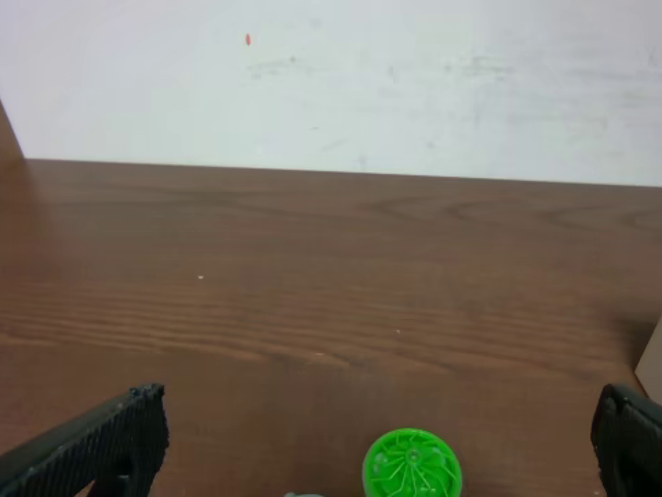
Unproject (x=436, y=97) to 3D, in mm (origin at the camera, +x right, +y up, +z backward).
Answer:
(129, 184, -535)

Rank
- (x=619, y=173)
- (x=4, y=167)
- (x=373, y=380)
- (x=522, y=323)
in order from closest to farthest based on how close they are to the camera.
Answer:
(x=373, y=380) < (x=522, y=323) < (x=619, y=173) < (x=4, y=167)

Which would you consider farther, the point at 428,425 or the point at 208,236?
the point at 208,236

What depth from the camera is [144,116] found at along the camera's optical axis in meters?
0.613

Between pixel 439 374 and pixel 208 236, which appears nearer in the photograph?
pixel 439 374

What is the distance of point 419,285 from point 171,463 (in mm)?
235

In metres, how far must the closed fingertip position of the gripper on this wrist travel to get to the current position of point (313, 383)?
0.226

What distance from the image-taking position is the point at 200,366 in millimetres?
329

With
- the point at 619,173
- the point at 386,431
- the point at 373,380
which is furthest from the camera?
the point at 619,173

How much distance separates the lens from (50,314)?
1.265 feet

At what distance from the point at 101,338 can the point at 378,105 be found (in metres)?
0.391

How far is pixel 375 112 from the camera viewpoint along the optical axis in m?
0.557

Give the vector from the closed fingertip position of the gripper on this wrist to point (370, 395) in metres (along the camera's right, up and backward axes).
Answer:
(0.019, -0.065, -0.205)

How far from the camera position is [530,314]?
14.21 inches

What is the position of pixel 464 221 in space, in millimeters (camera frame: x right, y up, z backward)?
(150, 30, -493)

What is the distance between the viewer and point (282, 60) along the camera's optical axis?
54.3 centimetres

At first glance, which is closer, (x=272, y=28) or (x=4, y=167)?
(x=272, y=28)

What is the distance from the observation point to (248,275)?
0.420 meters

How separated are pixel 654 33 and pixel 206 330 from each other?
55.6 cm

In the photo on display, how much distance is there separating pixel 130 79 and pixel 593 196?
1.987ft

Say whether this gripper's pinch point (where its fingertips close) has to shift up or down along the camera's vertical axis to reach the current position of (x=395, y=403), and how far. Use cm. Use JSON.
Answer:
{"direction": "down", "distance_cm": 6.9}

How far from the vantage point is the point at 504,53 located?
496mm

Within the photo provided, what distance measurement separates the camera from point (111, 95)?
605 millimetres

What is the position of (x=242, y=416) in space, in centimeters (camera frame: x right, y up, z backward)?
(-5.6, -10.7, -29.2)

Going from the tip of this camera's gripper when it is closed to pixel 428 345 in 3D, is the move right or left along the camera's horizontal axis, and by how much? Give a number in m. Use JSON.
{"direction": "right", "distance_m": 0.066}

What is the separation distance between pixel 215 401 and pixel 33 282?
9.27 inches

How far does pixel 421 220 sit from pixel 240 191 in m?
0.230
